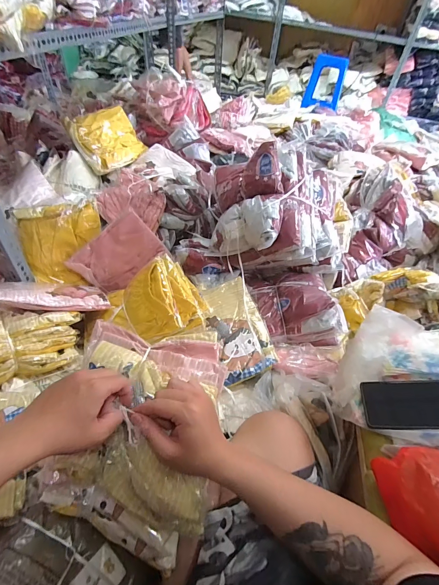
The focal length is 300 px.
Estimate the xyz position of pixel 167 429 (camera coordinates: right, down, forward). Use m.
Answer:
(-0.067, 0.178, 0.394)

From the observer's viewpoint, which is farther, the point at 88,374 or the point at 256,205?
the point at 256,205

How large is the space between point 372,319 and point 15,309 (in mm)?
741

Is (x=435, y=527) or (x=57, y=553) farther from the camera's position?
(x=57, y=553)

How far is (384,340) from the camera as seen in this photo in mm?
562

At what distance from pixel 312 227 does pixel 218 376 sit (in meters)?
0.550

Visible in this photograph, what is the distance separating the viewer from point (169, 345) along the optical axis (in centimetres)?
53.2

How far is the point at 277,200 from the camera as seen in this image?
2.602ft

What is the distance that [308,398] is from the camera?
62.7 cm

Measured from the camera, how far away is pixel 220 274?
91.6 centimetres

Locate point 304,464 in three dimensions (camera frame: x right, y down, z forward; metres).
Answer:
(0.137, 0.277, 0.489)

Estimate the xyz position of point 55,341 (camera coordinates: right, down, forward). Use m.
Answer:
(-0.369, 0.109, 0.681)

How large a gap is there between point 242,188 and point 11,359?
69.5 centimetres

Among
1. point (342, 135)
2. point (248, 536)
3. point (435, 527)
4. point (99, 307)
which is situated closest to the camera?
point (435, 527)

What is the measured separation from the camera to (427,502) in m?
0.365

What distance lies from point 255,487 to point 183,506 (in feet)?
0.321

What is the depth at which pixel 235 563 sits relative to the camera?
39.6 cm

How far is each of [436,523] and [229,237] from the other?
677 millimetres

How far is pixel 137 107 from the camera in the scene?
128.5 centimetres

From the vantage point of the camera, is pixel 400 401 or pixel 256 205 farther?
pixel 256 205

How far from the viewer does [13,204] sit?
873 mm

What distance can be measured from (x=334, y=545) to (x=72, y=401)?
33.2 centimetres

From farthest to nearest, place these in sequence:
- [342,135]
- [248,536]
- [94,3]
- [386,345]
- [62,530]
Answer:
[342,135], [94,3], [386,345], [62,530], [248,536]
